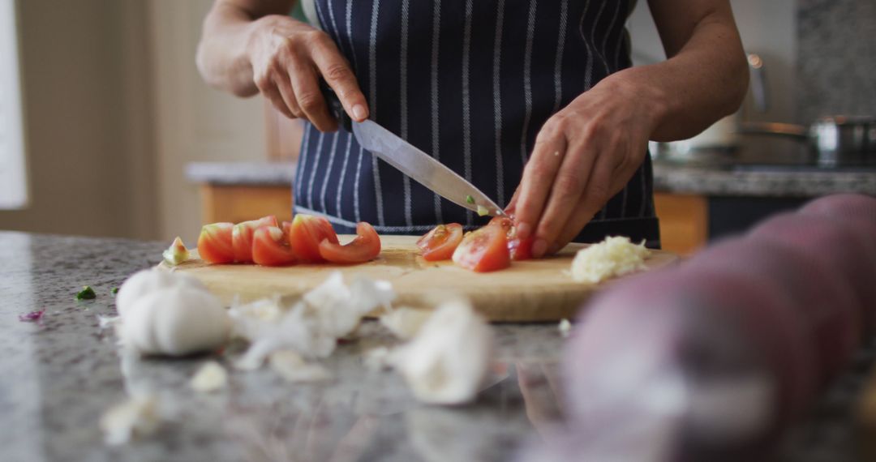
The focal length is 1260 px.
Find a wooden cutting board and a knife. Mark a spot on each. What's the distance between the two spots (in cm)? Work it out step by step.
Wooden cutting board: at (425, 282), depth ≈ 94.3 cm
Knife: at (413, 160), depth ≈ 114.7 cm
Offset in the image plane ≈ 10.3 cm
Depth offset = 114.7 - 94.3 = 20.4 cm
Distance = √(offset in the image plane² + depth offset²) = √(10.3² + 20.4²) = 22.9 cm
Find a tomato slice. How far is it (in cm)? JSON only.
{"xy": [354, 248], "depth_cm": 105.0}
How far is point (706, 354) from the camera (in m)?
0.584
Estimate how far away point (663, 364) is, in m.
0.585
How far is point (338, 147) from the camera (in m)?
1.280
